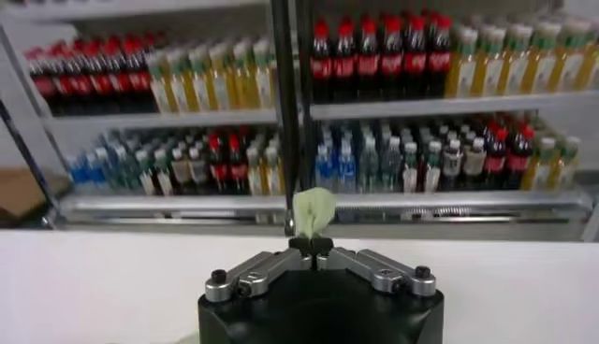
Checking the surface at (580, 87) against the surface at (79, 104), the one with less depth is the surface at (580, 87).
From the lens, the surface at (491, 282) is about 11.2 inches away.
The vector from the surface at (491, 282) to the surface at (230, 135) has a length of 39.5 inches.
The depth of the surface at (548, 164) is 39.2 inches.
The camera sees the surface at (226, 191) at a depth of 46.6 inches.
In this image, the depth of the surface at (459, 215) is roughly 41.2 inches.
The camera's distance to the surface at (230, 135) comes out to 45.2 inches.
